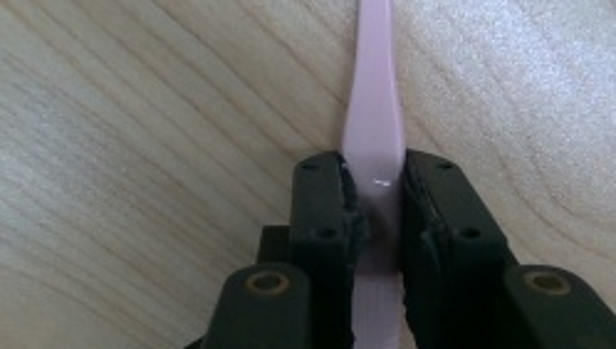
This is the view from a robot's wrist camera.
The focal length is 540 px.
Question: What's nearer the camera in this picture, the spot at <82, 50> or the spot at <530, 320>?
Answer: spot at <530, 320>

Question: Where along the depth axis is the spot at <92, 181>, counting from the camera? (in inches) Digits only.
Answer: 4.6

Question: In this picture, how far from the camera is the pink toothbrush at <377, 70>? (in inches) Digits only.
Answer: 4.0

Question: From where this photo was taken, how far away is the spot at <110, 1>? (in inches) Digits only.
Answer: 4.3

